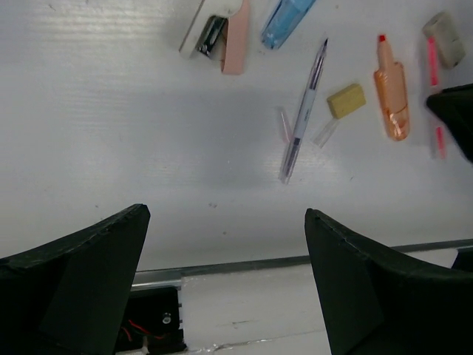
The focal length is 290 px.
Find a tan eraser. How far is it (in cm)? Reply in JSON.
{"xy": [347, 100], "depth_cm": 28.3}
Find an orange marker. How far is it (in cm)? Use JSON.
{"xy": [389, 79], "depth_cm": 28.3}
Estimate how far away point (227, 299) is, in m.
0.376
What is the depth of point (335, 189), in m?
0.341
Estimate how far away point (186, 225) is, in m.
0.322
